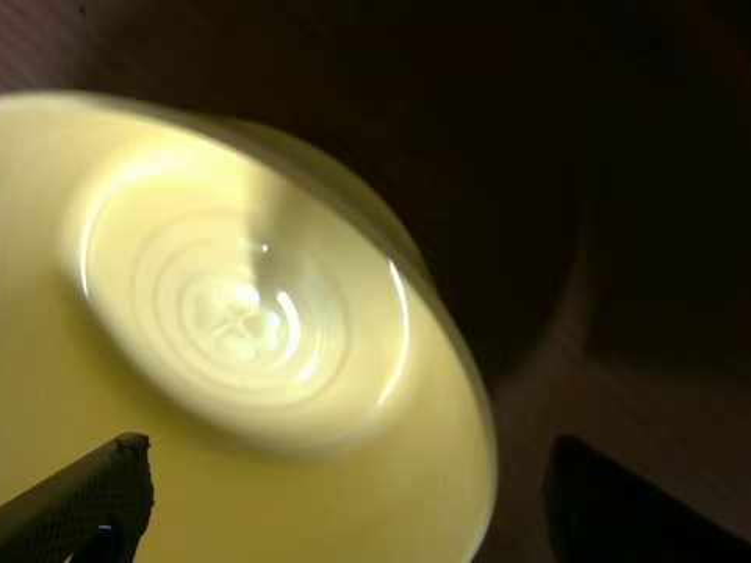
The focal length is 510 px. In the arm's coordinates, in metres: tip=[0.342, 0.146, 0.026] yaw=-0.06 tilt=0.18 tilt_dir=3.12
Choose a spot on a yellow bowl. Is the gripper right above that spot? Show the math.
Yellow bowl: pixel (8, 374)
Spot straight below the gripper: (360, 362)
Error right in the image ≈ -0.082 m
Error up in the image ≈ -0.002 m
Image right, in the arm's axes = (cos(yaw), sin(yaw)) = (cos(-0.06), sin(-0.06)) = (0.998, -0.060)
Image up, in the arm's axes = (-sin(yaw), cos(yaw)) = (0.060, 0.998)
Move = error right × image right + error up × image up = -0.082 × (0.998, -0.060) + (-0.002) × (0.060, 0.998) = (-0.082, 0.003) m
Goal = tip + move = (0.342, 0.146) + (-0.082, 0.003) = (0.260, 0.149) m
Length of the move = √((-0.082)² + 0.003²) = 0.082 m
Lined up (within 0.02 m)? 0.082 ≥ 0.02, so no
